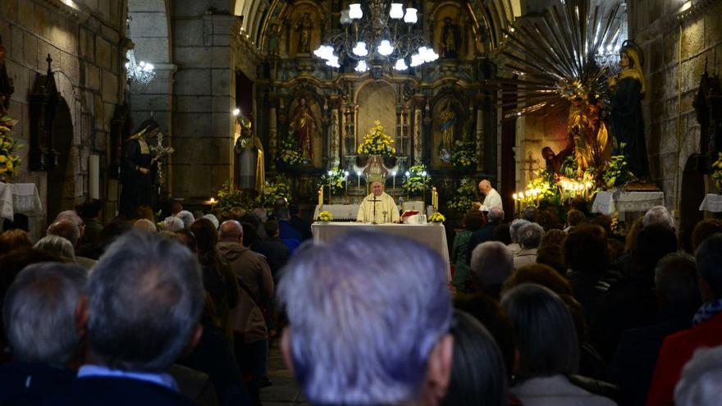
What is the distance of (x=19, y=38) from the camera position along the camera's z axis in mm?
9398

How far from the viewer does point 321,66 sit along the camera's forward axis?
22.0 metres

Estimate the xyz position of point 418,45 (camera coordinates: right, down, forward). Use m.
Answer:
(1.12, -3.06, 17.61)

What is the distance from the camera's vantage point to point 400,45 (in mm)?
17516

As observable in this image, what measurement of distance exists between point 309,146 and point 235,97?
4.58 meters

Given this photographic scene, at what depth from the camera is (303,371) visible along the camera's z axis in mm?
1430

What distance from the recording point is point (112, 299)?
6.50 feet

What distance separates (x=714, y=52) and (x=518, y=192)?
8.03 metres

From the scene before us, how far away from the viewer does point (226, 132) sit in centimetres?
1680

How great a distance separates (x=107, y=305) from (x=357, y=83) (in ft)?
65.2

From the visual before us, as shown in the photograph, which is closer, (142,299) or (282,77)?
(142,299)

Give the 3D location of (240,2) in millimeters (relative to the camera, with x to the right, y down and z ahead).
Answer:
(-2445, -4073, 18422)

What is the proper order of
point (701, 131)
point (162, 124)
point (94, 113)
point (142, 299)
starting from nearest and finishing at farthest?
point (142, 299) < point (701, 131) < point (94, 113) < point (162, 124)

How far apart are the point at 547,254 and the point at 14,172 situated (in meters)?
4.73

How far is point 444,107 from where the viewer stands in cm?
2205

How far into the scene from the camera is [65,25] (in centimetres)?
1082

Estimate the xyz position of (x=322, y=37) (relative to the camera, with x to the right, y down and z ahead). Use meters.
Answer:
(-0.93, -4.06, 22.19)

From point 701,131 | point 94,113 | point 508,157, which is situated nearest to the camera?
point 701,131

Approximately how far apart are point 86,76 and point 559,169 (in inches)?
321

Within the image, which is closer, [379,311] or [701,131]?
[379,311]

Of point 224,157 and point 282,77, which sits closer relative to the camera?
point 224,157

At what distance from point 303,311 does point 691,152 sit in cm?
977

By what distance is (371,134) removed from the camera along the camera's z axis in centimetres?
2111
